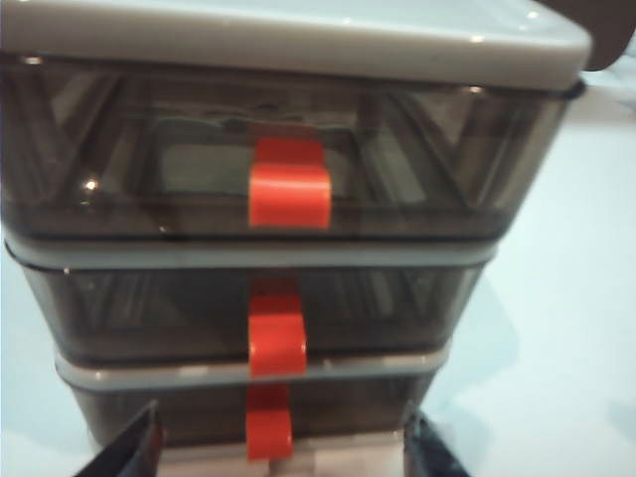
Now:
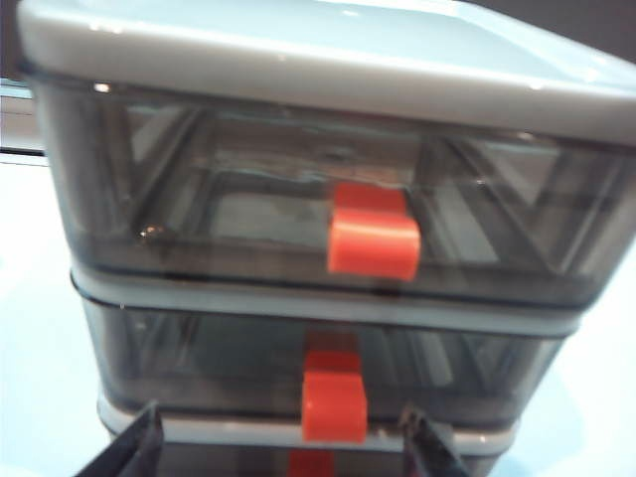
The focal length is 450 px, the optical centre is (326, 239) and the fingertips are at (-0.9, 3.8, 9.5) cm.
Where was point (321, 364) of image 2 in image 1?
[264, 307]
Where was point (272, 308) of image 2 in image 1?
[210, 262]
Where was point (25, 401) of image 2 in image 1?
out of view
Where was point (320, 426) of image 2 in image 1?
[264, 365]
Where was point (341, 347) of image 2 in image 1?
[282, 290]
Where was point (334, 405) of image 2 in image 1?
[276, 345]
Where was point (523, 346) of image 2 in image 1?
[450, 275]
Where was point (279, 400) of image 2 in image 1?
[230, 343]
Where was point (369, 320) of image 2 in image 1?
[301, 265]
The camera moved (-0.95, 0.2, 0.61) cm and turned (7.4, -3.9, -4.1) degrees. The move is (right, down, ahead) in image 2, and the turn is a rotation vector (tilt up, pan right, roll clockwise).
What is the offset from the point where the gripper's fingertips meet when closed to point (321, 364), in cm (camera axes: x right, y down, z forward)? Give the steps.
Same point in image 1: (264, 307)
Lens distortion: small
Without the rotation = (264, 307) rotated by (-7.4, 3.9, 4.1) degrees = (287, 364)
Shift in x = 287 - 321 = -34 px
Pixels from centre = 287 - 326 = -39 px
Depth = (focal length * move right - pixels from centre * move ahead) / shift = (450 * (-0.95) - (-39) * 0.61) / (-34) = (-427.5 - (-23.79)) / (-34) = -403.71 / (-34) = 11.9 cm
Right of the camera = (x - centre x) * depth / focal length = (321 - 326) * 11.9 / 450 = -0.1 cm
Down from the camera = (y - centre y) * depth / focal length = (364 - 239) * 11.9 / 450 = 3.3 cm
From the fingertips = (right, down, depth) - fingertips = (-0.1, 3.3, 11.9) - (-0.9, 3.8, 9.5) = (0.8, -0.5, 2.4) cm
Would the fingertips close on that exact spot? no
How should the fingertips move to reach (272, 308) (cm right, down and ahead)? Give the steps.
Same point in image 1: (210, 262)
Lens distortion: small
Without the rotation = (210, 262) rotated by (-7.4, 3.9, 4.1) degrees = (237, 313)
Shift in x = 237 - 272 = -35 px
Pixels from centre = 237 - 326 = -89 px
Depth = (focal length * move right - pixels from centre * move ahead) / shift = (450 * (-0.95) - (-89) * 0.61) / (-35) = (-427.5 - (-54.29)) / (-35) = -373.21 / (-35) = 10.7 cm
Right of the camera = (x - centre x) * depth / focal length = (272 - 326) * 10.7 / 450 = -1.3 cm
Down from the camera = (y - centre y) * depth / focal length = (308 - 239) * 10.7 / 450 = 1.6 cm
From the fingertips = (right, down, depth) - fingertips = (-1.3, 1.6, 10.7) - (-0.9, 3.8, 9.5) = (-0.4, -2.2, 1.2) cm
Would the fingertips close on that exact spot? no
